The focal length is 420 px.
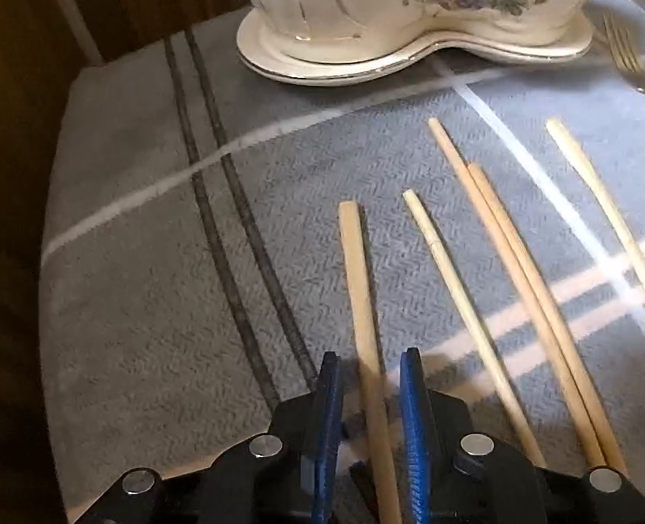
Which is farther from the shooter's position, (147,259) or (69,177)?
(69,177)

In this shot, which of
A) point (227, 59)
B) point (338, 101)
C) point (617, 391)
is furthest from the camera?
point (227, 59)

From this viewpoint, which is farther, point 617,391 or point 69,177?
point 69,177

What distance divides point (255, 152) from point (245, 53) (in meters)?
0.050

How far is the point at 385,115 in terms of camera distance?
0.579ft

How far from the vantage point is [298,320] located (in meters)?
0.138

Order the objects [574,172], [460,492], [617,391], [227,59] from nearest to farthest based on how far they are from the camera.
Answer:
[460,492] < [617,391] < [574,172] < [227,59]

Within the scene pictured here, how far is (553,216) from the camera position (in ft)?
0.473

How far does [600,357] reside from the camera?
117 mm

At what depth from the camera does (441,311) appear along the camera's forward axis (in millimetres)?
133

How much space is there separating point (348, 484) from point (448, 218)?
0.098m

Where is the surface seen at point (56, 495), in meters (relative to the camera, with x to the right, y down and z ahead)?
(-0.107, 0.089, 0.121)

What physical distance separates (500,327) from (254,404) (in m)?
0.083

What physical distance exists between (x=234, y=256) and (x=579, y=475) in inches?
5.50

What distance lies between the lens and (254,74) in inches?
7.83

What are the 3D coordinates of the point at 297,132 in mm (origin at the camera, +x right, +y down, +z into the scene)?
(-12, -56, 177)

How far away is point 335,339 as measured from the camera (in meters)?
0.133

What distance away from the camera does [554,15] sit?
141 millimetres

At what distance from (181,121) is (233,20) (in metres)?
0.090

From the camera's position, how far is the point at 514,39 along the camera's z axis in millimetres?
161

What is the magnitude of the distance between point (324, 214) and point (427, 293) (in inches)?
1.90

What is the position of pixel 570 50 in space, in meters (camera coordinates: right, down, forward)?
(0.116, -0.103, 0.158)
